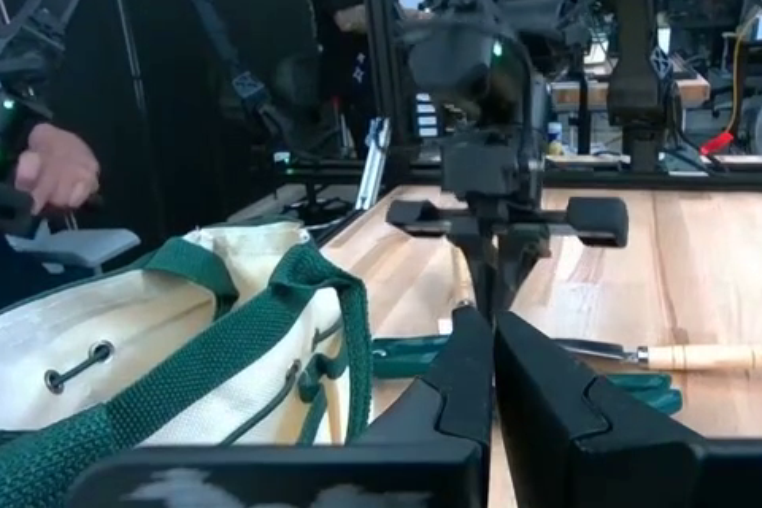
lateral and vertical TCP move to the wooden handle located at (670, 357) (meters; positive means left and up) ... [-0.141, -0.138]
jaw tips to the wooden handle located at (670, 357) forward along the gripper's pointing direction (meters) ... 0.211
